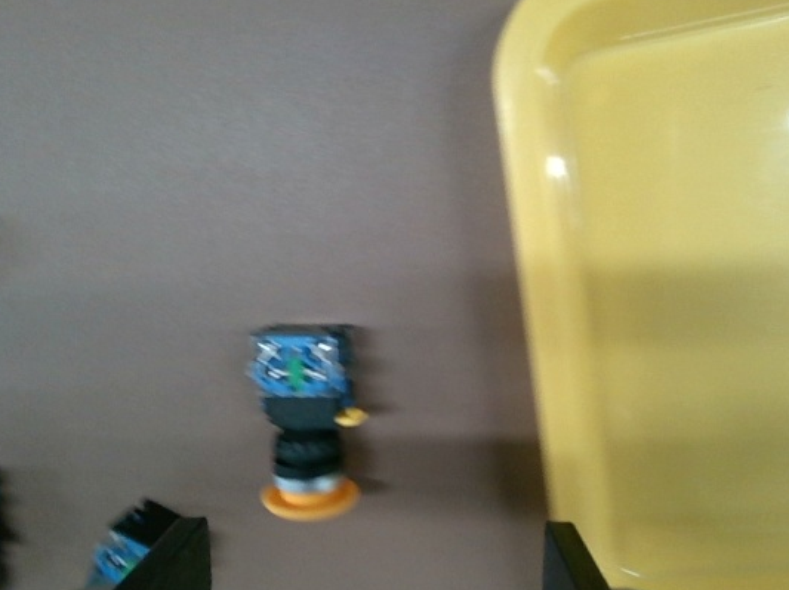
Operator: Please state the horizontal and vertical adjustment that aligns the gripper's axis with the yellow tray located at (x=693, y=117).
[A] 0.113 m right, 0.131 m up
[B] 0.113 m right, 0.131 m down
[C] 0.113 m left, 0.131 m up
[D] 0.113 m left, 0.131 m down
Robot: A
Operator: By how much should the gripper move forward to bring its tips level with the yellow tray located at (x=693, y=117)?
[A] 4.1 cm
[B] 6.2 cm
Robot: B
